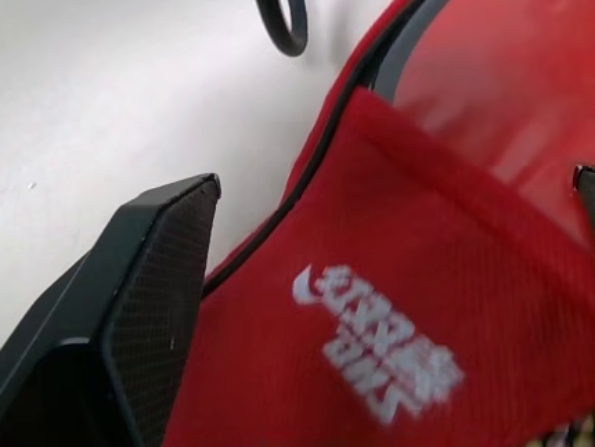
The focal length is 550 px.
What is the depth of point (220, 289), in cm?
11.3
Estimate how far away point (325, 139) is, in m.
0.127
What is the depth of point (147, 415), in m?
0.067
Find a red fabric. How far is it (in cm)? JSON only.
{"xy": [491, 283], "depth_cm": 10.1}
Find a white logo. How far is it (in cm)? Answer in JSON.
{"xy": [390, 364], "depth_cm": 9.7}
